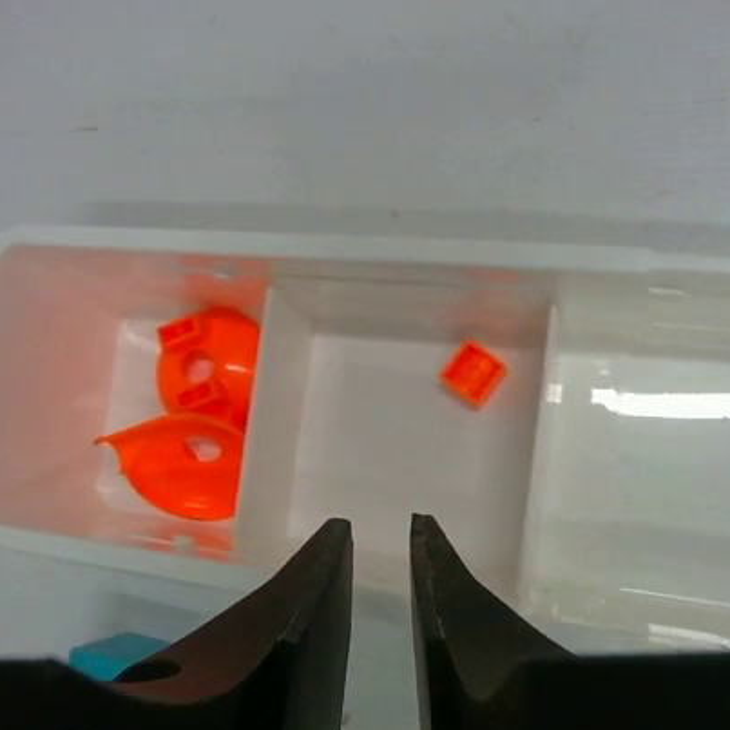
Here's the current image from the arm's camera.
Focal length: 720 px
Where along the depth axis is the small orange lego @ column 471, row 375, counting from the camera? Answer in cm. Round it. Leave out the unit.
23
